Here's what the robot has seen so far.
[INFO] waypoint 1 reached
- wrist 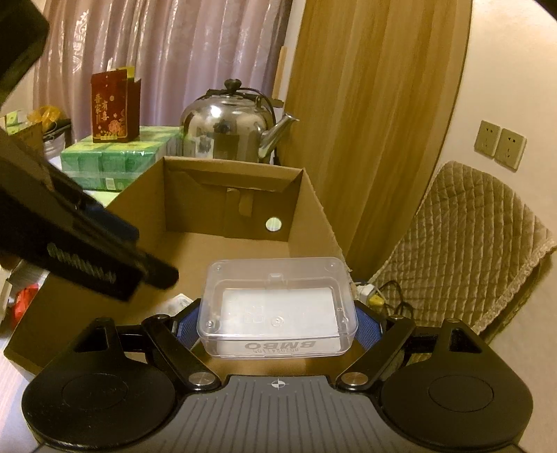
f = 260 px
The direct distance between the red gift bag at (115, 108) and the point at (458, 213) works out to 82.4 cm.
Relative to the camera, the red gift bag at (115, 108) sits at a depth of 42.6 cm.
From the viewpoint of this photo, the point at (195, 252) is 37.2 cm away.
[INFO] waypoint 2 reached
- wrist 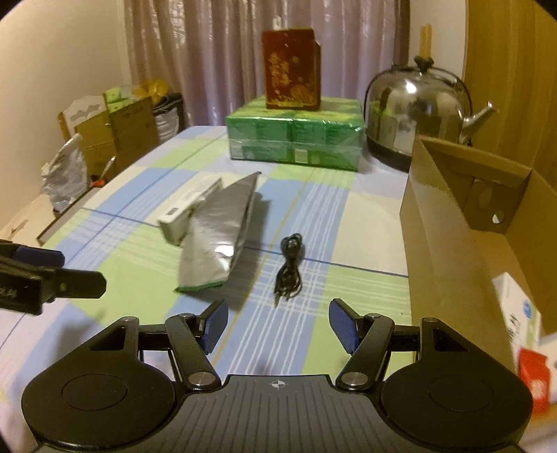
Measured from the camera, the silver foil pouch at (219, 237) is 26.1 cm away.
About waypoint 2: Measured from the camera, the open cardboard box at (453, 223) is 15.9 cm away.
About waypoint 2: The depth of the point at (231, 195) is 31.2 cm.
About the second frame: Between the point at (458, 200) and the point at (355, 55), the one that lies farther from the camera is the point at (355, 55).
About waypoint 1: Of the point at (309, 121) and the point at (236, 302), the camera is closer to the point at (236, 302).
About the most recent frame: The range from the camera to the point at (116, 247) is 32.5 cm.
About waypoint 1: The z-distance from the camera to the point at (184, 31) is 102.8 cm.
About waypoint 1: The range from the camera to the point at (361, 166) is 69.6 cm.
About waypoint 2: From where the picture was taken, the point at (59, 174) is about 81.5 cm away.
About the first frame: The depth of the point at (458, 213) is 52.2 cm.
